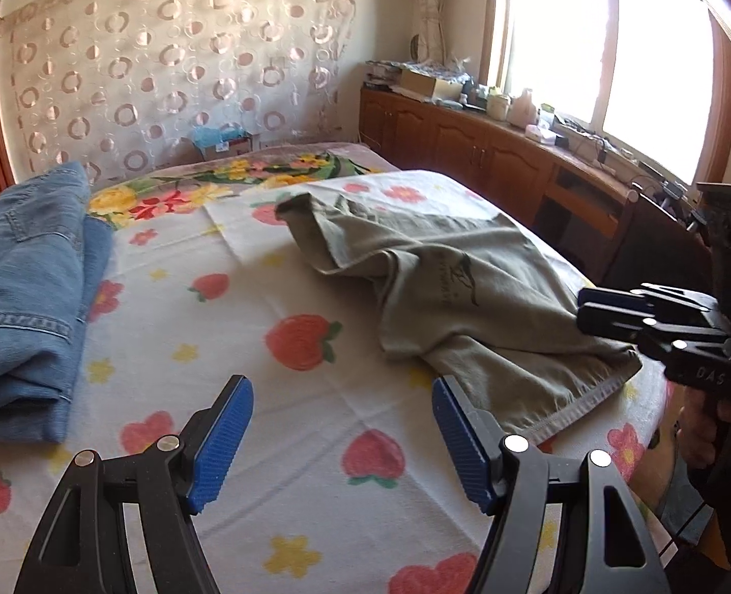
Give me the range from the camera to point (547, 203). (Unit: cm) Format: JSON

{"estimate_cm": 127.5}

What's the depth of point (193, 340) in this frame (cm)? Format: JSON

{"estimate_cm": 20.9}

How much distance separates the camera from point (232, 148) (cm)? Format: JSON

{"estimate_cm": 162.5}

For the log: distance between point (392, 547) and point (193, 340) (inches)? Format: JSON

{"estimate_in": 7.6}

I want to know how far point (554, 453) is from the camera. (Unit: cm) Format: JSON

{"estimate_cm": 16.9}

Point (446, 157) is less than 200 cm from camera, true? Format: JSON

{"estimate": true}

